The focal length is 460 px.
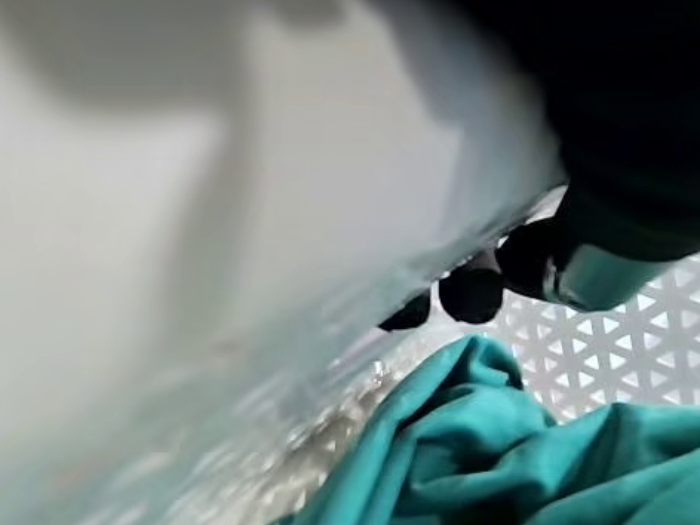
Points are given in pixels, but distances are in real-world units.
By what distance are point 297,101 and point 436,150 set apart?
0.071ft

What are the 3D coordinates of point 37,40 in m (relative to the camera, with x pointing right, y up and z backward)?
(-0.030, 0.021, -0.046)

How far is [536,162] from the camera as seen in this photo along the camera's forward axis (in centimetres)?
8.0

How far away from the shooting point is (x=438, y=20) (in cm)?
5.1

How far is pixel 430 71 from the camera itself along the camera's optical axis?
0.06 m

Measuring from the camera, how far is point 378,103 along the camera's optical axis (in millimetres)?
64

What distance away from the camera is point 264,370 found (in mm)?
83

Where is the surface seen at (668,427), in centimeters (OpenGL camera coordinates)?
(7.1, -3.7, -10.0)

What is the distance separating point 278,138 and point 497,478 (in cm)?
8.7

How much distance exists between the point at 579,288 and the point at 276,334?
0.205 feet

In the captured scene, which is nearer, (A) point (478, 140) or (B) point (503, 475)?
(A) point (478, 140)

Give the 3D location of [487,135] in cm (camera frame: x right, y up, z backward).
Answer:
(2.2, 2.0, -7.2)

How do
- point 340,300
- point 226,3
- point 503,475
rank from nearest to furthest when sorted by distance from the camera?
point 226,3 < point 340,300 < point 503,475

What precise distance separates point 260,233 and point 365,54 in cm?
2.8

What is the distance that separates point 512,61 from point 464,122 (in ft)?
0.04

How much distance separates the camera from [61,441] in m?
0.06

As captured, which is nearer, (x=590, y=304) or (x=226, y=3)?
(x=226, y=3)

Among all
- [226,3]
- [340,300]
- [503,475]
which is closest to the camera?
[226,3]

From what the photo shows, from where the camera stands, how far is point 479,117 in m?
0.07

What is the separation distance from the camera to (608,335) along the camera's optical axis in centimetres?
22.3

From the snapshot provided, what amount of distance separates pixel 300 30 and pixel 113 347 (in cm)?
4.6

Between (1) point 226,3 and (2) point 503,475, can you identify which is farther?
(2) point 503,475

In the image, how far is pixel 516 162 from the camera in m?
0.08
